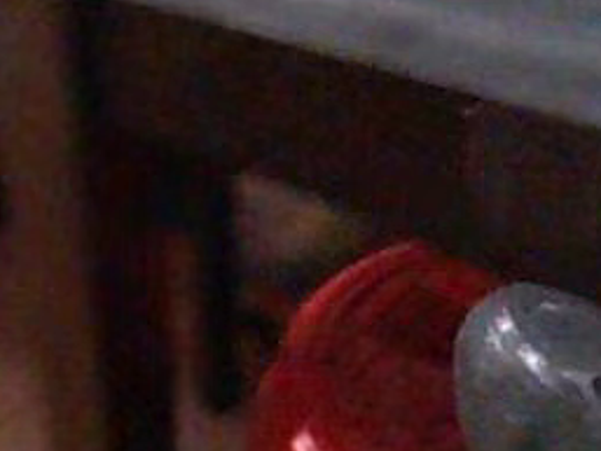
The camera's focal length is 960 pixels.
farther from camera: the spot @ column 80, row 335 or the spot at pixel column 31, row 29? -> the spot @ column 80, row 335
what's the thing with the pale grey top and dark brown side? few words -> a table
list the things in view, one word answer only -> Table
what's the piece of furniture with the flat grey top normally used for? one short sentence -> It's used for putting things on.
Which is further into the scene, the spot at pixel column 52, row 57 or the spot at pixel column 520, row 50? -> the spot at pixel column 52, row 57
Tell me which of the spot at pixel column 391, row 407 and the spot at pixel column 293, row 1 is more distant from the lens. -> the spot at pixel column 391, row 407
